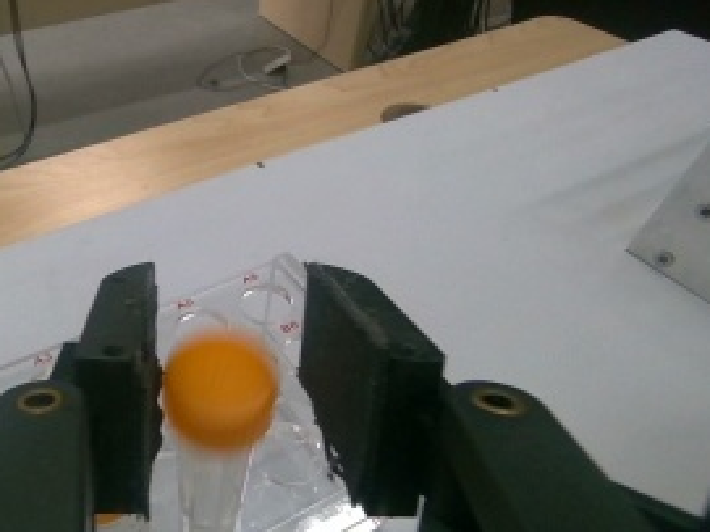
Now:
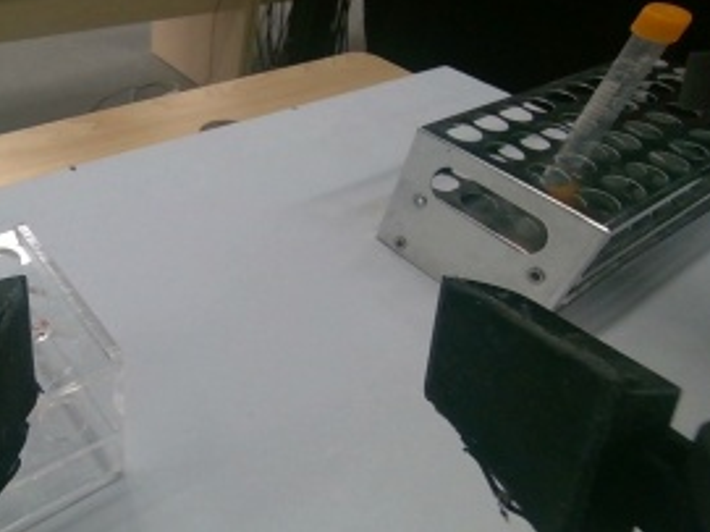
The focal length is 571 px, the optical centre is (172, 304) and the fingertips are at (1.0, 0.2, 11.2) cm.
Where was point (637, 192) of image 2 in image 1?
out of view
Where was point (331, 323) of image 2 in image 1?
[590, 356]
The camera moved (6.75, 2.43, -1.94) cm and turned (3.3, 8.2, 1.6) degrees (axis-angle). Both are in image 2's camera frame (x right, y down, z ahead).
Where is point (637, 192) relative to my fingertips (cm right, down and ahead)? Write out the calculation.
In image 1: out of view, so can't triangulate
Depth by eye ≈ 26.2 cm
Right of the camera ≈ 21.6 cm
Down from the camera ≈ -5.2 cm
Offset = (right, down, depth) - fingertips = (21.6, -5.2, 26.2) - (1.0, 0.2, 11.2) = (20.6, -5.4, 15.0) cm
Is that point where the fingertips would close? no
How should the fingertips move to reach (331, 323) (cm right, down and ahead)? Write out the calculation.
In image 1: (590, 356)
Lens distortion: small
Corrected for the turn = (590, 356) rotated by (-3.3, -8.2, -1.6) degrees = (479, 374)
Disparity in x = 479 - 331 = 148 px
Pixels from centre = 479 - 172 = 307 px
Depth = (focal length × move right - pixels from centre × move ahead) / disparity = (571 × 6.75 - 307 × (-1.94)) / 148 = (3854.25 - (-595.58)) / 148 = 4449.83 / 148 = 30.1 cm
Right of the camera = (x - centre x) × depth / focal length = (331 - 172) × 30.1 / 571 = 8.4 cm
Down from the camera = (y - centre y) × depth / focal length = (323 - 304) × 30.1 / 571 = 1.0 cm
Offset = (right, down, depth) - fingertips = (8.4, 1.0, 30.1) - (1.0, 0.2, 11.2) = (7.4, 0.8, 18.9) cm
Is that point where the fingertips would close? no
